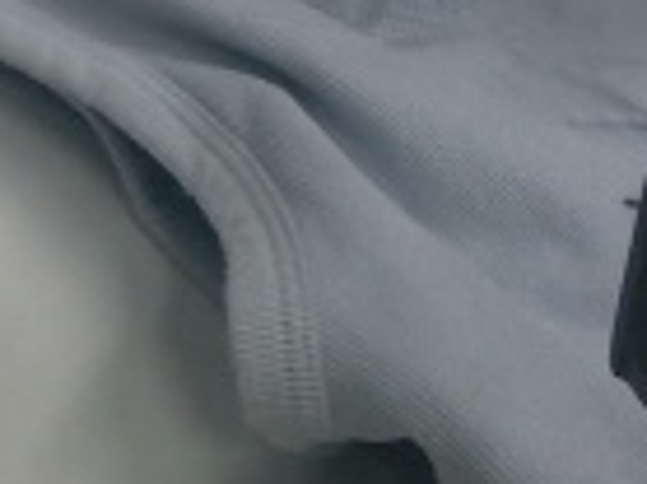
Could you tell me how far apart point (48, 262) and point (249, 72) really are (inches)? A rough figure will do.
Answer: 2 inches
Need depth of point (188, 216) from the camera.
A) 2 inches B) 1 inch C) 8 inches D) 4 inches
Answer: C
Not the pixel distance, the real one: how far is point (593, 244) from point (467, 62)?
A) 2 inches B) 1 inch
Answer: A
